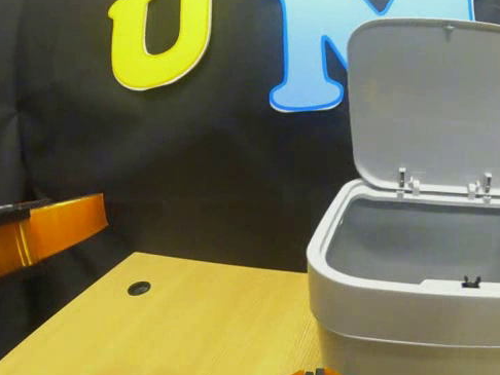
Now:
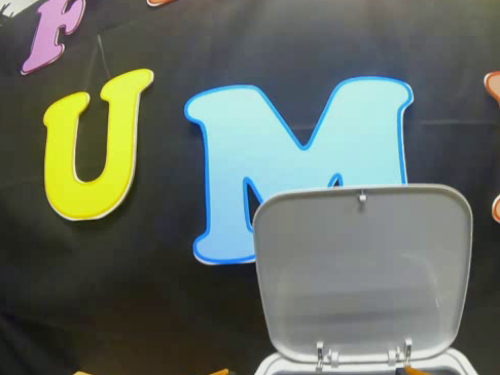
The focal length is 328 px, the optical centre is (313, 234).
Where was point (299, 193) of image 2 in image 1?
[390, 20]
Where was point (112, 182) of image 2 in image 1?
[186, 50]
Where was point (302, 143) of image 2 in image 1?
[379, 9]
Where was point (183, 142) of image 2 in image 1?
[259, 12]
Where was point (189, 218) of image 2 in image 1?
[266, 73]
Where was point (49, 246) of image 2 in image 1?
[115, 120]
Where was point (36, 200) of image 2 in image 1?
[101, 83]
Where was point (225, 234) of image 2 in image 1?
[303, 84]
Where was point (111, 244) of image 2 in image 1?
[182, 106]
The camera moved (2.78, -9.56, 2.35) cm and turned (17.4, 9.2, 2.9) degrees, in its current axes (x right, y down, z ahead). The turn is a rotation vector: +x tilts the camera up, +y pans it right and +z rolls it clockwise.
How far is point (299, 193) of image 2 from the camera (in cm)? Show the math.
Match in image 1: (390, 20)
Lens distortion: too large to triangulate
Depth ≈ 26.0 cm
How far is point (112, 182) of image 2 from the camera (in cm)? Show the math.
Match in image 1: (186, 50)
Lens distortion: too large to triangulate
Depth ≈ 46.9 cm
